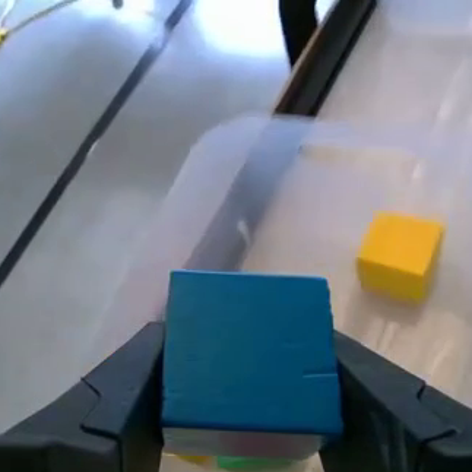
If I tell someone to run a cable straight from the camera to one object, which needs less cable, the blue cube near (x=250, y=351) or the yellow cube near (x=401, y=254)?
the blue cube
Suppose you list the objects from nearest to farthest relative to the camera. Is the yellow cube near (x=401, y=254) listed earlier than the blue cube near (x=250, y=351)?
no
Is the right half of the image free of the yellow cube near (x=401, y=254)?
no
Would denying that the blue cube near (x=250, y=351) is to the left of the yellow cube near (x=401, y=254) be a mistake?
yes
